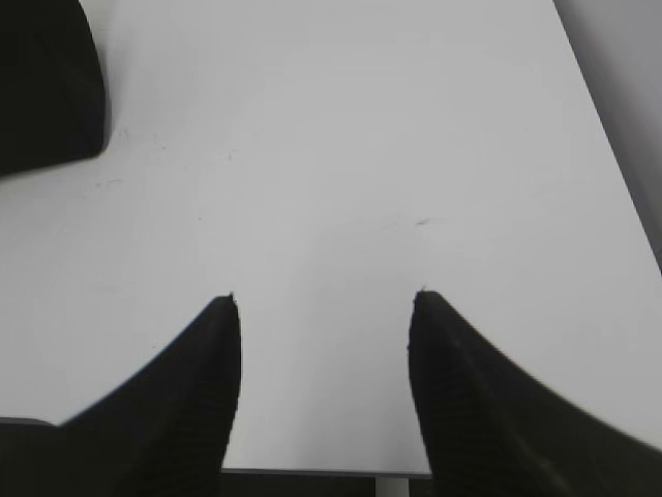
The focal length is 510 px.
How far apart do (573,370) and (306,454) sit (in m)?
0.172

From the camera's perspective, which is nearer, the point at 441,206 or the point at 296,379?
the point at 296,379

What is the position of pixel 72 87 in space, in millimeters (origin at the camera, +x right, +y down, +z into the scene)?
(-189, -103, 371)

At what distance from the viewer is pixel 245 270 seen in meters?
0.357

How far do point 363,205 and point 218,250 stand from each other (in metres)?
0.113

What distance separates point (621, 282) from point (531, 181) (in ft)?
0.326

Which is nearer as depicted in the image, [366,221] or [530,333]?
[530,333]

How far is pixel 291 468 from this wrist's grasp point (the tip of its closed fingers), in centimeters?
19.9

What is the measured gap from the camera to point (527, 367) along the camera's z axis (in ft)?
1.048

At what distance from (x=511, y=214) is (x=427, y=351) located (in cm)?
30.7

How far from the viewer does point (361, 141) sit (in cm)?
42.8

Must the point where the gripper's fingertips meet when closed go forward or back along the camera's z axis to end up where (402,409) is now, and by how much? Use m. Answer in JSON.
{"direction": "forward", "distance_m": 0.184}

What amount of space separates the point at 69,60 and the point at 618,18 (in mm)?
498

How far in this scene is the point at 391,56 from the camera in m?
0.489

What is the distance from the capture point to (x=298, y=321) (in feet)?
1.102

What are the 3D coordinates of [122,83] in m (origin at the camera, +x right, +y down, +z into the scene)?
(-0.190, -0.132, 0.460)

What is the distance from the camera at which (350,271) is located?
14.07 inches

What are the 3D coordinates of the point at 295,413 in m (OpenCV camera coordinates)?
(-0.023, 0.109, 0.303)

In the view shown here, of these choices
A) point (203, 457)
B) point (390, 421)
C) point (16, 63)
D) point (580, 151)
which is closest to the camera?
point (203, 457)

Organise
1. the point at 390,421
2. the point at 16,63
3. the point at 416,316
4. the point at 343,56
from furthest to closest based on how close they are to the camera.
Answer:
the point at 343,56 > the point at 16,63 > the point at 390,421 > the point at 416,316

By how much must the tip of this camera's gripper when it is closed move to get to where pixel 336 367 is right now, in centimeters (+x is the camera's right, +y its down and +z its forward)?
(0.3, 6.1, 19.8)

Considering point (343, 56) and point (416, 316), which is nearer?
point (416, 316)

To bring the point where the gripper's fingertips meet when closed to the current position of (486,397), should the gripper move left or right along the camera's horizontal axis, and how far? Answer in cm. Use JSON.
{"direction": "right", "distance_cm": 2.4}

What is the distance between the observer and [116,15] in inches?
20.23

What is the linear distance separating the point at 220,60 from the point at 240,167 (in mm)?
133

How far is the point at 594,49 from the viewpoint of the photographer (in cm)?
52.1

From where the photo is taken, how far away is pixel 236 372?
112 millimetres
